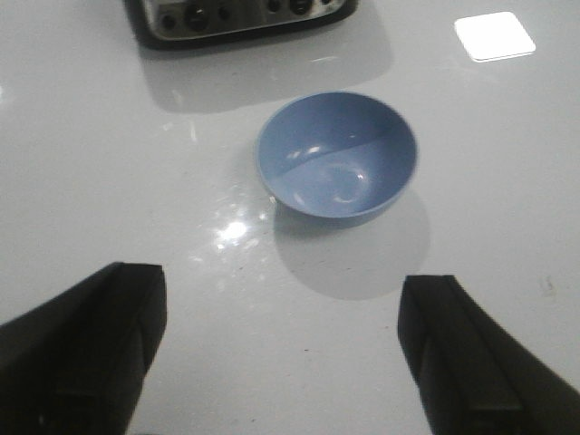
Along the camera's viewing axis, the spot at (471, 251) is 14.6 in out.
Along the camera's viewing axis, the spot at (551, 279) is 14.0 in out.
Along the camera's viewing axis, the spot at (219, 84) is 19.8 in out.
